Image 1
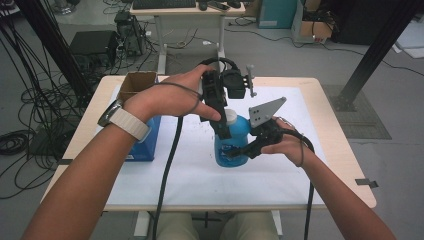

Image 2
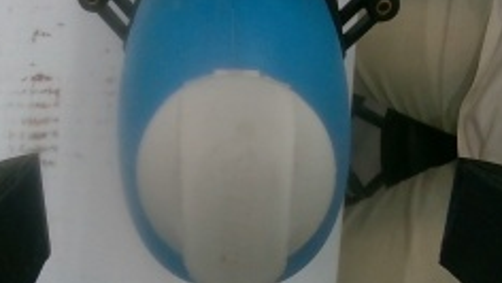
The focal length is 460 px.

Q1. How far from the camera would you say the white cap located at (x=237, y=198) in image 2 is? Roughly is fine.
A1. 79 mm.

